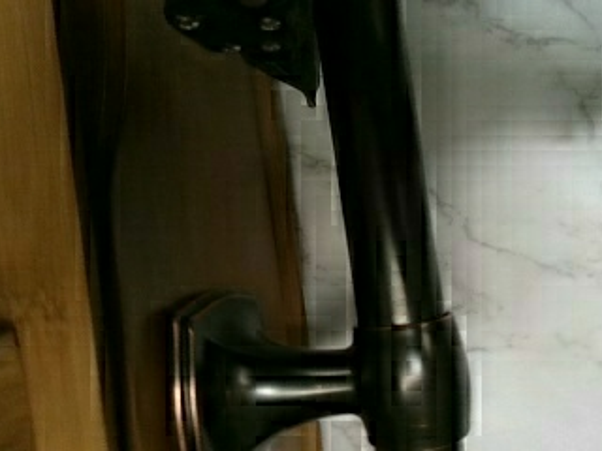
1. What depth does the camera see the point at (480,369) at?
20.9 cm
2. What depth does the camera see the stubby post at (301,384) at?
13.6 cm
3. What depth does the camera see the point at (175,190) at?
14.4 cm
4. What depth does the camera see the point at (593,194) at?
19.7 cm
